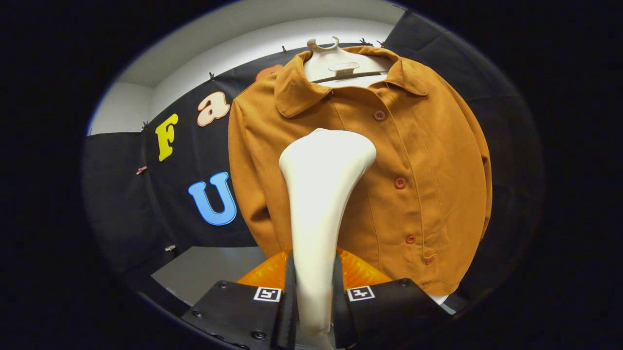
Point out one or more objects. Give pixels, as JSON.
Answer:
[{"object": "pale hanger", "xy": [336, 63]}]

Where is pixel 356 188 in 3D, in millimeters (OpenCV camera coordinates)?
(53, 10, 200)

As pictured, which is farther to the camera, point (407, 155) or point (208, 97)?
point (208, 97)

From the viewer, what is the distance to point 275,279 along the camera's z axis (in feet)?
0.271

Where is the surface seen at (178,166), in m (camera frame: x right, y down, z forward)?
(-0.865, -0.112, 0.727)

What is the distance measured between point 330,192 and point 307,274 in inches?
2.98

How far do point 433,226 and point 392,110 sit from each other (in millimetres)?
202

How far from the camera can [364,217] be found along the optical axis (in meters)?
0.203

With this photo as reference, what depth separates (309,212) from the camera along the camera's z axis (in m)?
0.118

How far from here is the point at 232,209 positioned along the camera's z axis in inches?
30.46

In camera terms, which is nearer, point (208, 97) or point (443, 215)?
point (443, 215)

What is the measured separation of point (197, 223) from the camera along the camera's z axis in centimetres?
78.2

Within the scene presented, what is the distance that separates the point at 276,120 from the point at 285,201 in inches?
5.12

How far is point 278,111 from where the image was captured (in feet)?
0.659

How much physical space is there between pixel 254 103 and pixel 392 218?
0.286 m

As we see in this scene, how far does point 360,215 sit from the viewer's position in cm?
20.3

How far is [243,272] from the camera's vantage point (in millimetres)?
289

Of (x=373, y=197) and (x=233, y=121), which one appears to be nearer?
(x=373, y=197)
